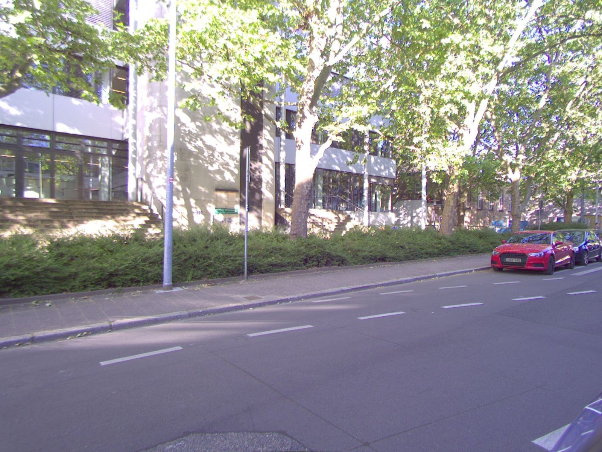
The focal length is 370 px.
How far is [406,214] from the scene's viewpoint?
44.4 meters

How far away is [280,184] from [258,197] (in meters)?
2.57

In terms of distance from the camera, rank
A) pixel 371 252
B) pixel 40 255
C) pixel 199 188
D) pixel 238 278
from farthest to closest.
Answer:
pixel 199 188
pixel 371 252
pixel 238 278
pixel 40 255

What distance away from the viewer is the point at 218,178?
17.7 m

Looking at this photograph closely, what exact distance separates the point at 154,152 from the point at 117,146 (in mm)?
9367

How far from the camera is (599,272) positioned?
12.4m

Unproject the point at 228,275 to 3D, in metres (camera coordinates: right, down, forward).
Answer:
(-1.78, 1.17, 9.24)

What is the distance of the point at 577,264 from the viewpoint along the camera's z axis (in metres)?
14.9

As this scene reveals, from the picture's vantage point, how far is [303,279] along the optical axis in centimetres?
958

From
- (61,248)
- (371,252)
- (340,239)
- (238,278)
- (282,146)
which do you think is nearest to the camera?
(61,248)

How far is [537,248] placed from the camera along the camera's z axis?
39.8 feet

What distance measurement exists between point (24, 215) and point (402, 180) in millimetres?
38994

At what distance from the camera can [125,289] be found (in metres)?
7.57

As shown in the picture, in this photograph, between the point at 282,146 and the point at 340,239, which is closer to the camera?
the point at 340,239

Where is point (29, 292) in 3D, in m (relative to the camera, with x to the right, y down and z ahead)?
(-4.88, 1.15, 6.67)

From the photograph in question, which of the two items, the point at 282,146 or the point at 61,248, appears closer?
the point at 61,248

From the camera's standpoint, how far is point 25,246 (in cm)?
716

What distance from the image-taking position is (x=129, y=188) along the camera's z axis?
1611cm

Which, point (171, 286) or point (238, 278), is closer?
point (171, 286)

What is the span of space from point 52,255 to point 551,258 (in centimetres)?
1381

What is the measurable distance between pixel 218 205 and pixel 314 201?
12015 mm

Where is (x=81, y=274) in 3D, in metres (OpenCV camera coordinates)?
(-4.23, 0.90, 7.18)

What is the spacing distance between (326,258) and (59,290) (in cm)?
693
